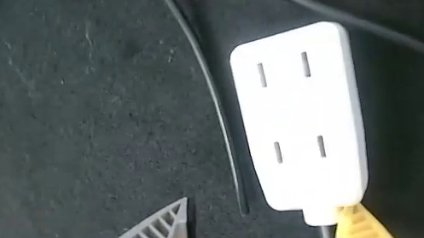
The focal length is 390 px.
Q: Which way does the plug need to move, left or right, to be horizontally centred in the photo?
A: Left
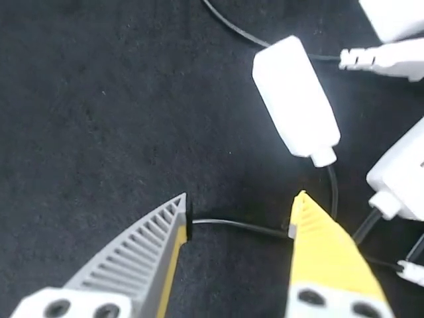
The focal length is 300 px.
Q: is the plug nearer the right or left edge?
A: Right
